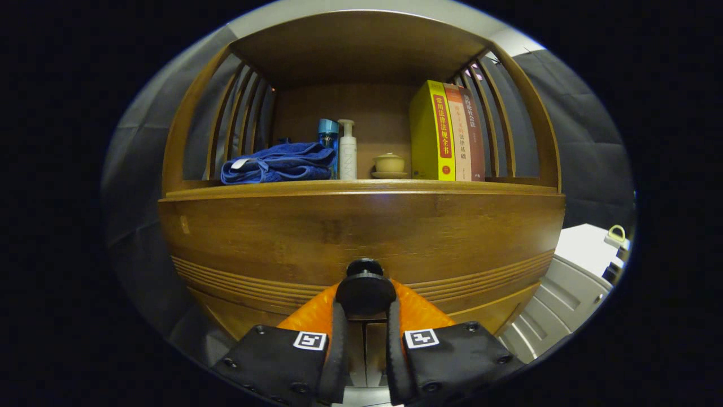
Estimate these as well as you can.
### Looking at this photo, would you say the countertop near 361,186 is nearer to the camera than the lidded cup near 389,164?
yep

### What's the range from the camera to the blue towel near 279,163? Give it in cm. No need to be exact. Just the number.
24

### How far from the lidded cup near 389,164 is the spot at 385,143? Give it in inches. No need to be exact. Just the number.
5

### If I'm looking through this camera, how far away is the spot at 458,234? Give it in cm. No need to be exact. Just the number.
15

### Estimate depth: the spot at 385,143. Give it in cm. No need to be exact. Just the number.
51

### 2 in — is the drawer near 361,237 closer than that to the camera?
nope

